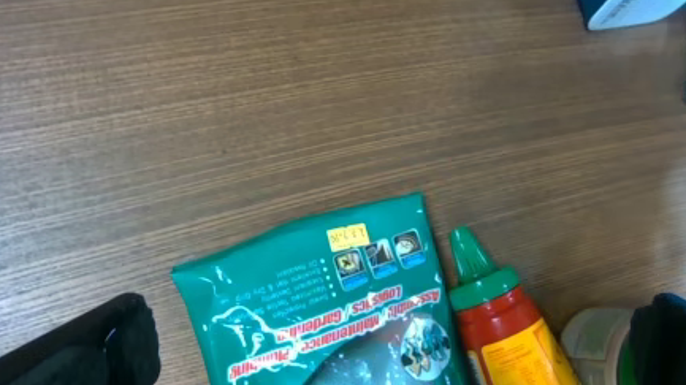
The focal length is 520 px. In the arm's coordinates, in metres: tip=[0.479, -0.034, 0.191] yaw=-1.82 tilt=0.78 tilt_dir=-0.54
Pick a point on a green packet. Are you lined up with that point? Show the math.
Green packet: pixel (317, 306)
Going straight down, the gripper lands at: (303, 297)
Error right in the picture: about 0.007 m
Error up in the picture: about -0.004 m
Picture right, in the arm's axes = (cos(yaw), sin(yaw)) = (cos(-1.82), sin(-1.82)) = (-0.247, -0.969)
Picture up, in the arm's axes = (-sin(yaw), cos(yaw)) = (0.969, -0.247)
Move = error right * picture right + error up * picture up = 0.007 * (-0.247, -0.969) + (-0.004) * (0.969, -0.247) = (-0.006, -0.006) m
New position = tip + move = (0.479, -0.034) + (-0.006, -0.006) = (0.473, -0.040) m
Distance to move = sqrt((-0.006)^2 + (-0.006)^2) = 0.008 m
Lined up (within 0.02 m)? 0.008 < 0.02, so yes
